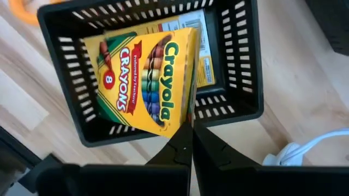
the tray at (240, 109) distance from viewpoint: 0.154m.
the point at (185, 153) distance from viewpoint: 0.067m.
the crayon box at (144, 81) distance from viewpoint: 0.124m.
the point at (224, 104) distance from viewpoint: 0.169m.
the point at (341, 85) distance from viewpoint: 0.195m.
the point at (309, 127) distance from viewpoint: 0.208m.
the tray at (240, 109) distance from the crayon box at (144, 81): 0.086m.
